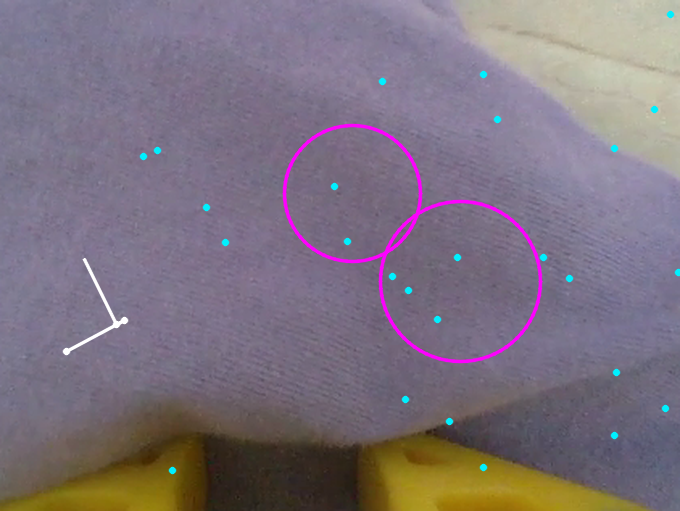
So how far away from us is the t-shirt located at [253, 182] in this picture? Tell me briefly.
Depth: 0.080 metres.
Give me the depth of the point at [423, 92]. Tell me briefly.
Roughly 0.082 metres.
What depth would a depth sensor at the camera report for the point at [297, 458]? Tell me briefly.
About 0.094 metres.
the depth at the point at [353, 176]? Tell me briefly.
Its depth is about 0.080 metres.
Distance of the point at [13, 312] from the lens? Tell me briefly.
Roughly 0.075 metres.
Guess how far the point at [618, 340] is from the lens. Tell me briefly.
Roughly 0.083 metres from the viewpoint.
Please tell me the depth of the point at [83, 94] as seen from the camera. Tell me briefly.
Estimated at 0.081 metres.
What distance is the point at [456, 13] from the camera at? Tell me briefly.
Depth: 0.097 metres.
